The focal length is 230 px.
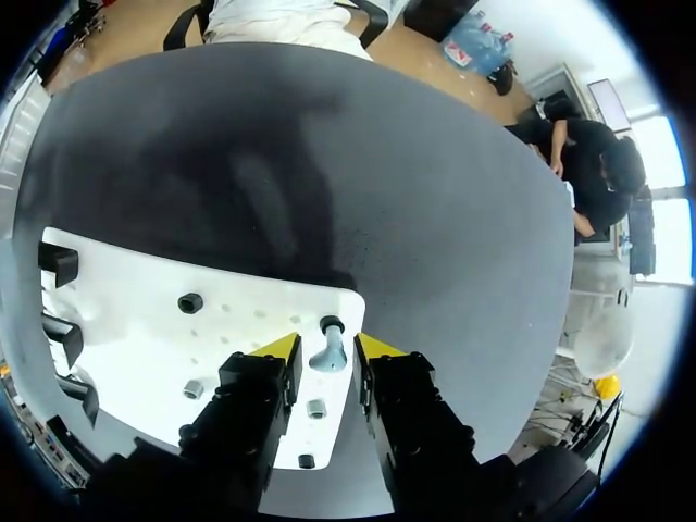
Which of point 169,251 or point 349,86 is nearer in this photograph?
point 169,251

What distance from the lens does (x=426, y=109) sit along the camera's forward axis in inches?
6.07

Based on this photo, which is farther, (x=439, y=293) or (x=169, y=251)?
(x=439, y=293)

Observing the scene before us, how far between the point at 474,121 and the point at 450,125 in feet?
0.135

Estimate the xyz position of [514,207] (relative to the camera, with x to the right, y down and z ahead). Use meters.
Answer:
(0.181, -0.047, 0.177)

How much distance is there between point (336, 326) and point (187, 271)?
0.090 metres

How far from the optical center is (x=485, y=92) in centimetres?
112.4

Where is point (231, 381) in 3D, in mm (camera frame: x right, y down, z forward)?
(-39, 48, 70)

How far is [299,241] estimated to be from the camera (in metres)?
0.134

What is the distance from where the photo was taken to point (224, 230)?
0.124m

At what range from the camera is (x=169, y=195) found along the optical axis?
4.55 inches

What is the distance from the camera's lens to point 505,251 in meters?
0.172

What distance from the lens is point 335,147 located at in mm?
138

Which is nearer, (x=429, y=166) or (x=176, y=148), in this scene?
(x=176, y=148)

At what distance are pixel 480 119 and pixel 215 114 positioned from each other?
0.237 m

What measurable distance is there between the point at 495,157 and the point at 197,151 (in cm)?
25.4

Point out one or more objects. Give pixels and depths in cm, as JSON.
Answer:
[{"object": "earbud", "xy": [324, 357], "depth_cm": 9.5}]

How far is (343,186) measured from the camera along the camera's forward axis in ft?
0.456
